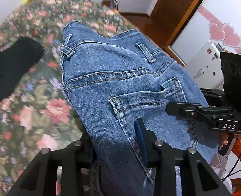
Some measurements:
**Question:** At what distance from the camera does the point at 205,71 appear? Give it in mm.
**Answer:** 769 mm

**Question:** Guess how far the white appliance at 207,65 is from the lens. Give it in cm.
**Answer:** 73.7 cm

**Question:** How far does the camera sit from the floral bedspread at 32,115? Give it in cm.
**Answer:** 15.5 cm

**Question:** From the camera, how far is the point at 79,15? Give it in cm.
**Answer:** 40.1 cm

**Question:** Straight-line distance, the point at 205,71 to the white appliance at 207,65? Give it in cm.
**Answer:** 5.7 cm

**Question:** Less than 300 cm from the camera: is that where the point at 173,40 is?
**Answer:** yep

